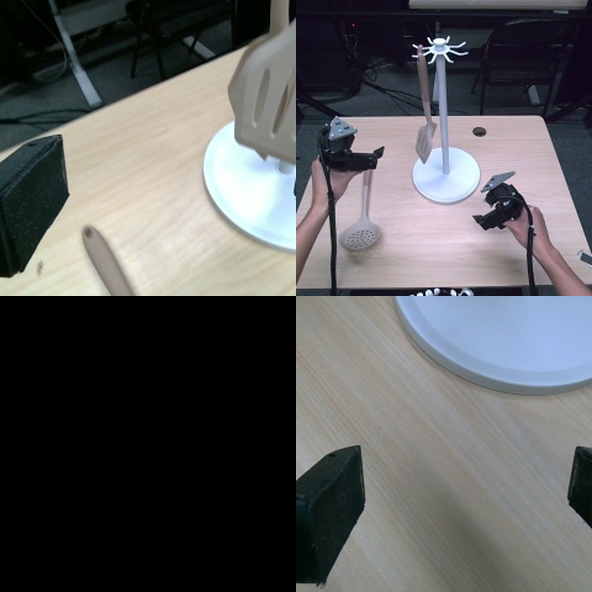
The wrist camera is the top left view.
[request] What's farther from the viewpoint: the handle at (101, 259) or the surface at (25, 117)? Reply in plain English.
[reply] Of the handle at (101, 259) and the surface at (25, 117), the one sitting further away is the surface at (25, 117).
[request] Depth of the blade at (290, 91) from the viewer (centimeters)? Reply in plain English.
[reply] The camera sees the blade at (290, 91) at a depth of 19.9 cm.
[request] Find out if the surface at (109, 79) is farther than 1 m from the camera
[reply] yes
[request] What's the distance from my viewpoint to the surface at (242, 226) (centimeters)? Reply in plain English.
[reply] Looking through the camera, the surface at (242, 226) is about 29.5 cm away.
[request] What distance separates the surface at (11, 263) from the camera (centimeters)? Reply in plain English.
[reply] The depth of the surface at (11, 263) is 6.9 cm.
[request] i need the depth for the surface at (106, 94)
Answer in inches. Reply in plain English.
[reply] From where the picture was taken, the surface at (106, 94) is about 62.9 in away.
